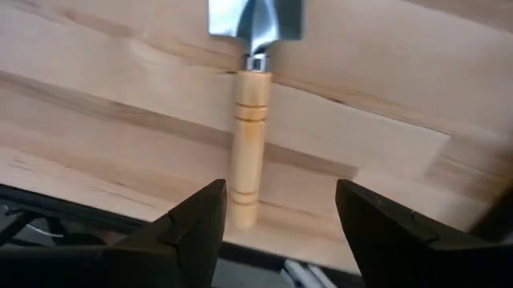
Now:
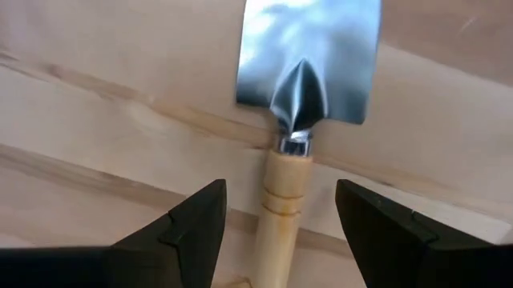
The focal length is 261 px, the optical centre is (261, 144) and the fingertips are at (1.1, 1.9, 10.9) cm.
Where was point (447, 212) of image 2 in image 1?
[393, 126]
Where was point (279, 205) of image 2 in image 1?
[246, 113]
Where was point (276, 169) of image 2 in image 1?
[243, 84]
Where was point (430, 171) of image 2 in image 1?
[374, 87]
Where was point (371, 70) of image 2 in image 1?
out of view
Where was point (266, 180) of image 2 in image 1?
[236, 96]
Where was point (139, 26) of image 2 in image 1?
out of view
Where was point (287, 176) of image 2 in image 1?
[252, 89]
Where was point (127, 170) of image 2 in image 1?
[131, 99]
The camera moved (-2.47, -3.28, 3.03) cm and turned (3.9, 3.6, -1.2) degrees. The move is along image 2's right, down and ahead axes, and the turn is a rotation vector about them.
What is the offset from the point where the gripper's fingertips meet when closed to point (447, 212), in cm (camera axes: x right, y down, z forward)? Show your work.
Same point in image 1: (393, 126)
Lens distortion: small
Corrected for the turn = (393, 126) rotated by (-3.9, -3.6, 1.2) degrees = (373, 147)
Shift in x = 373 - 447 = -74 px
Pixels from centre = 373 - 261 = 112 px
Depth = (focal length × move right - pixels from centre × move ahead) / shift = (261 × (-2.47) - 112 × 3.03) / (-74) = (-644.67 - 339.36) / (-74) = -984.03 / (-74) = 13.3 cm
Right of the camera = (x - centre x) × depth / focal length = (447 - 261) × 13.3 / 261 = 9.5 cm
Down from the camera = (y - centre y) × depth / focal length = (212 - 144) × 13.3 / 261 = 3.5 cm
Offset = (right, down, depth) - fingertips = (9.5, 3.5, 13.3) - (1.1, 1.9, 10.9) = (8.4, 1.6, 2.4) cm
Is that point where the fingertips would close? no
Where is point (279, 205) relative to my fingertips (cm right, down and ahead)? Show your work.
Same point in image 1: (246, 113)
Lens distortion: small
Corrected for the turn = (246, 113) rotated by (-3.9, -3.6, 1.2) degrees = (230, 130)
Shift in y = 130 - 205 = -75 px
Pixels from centre = 130 - 144 = -14 px
Depth = (focal length × move down - pixels from centre × move ahead) / shift = (261 × (-3.28) - (-14) × 3.03) / (-75) = (-856.08 - (-42.42)) / (-75) = -813.66 / (-75) = 10.8 cm
Right of the camera = (x - centre x) × depth / focal length = (279 - 261) × 10.8 / 261 = 0.7 cm
Down from the camera = (y - centre y) × depth / focal length = (205 - 144) × 10.8 / 261 = 2.5 cm
Offset = (right, down, depth) - fingertips = (0.7, 2.5, 10.8) - (1.1, 1.9, 10.9) = (-0.4, 0.6, -0.1) cm
Is that point where the fingertips would close? yes
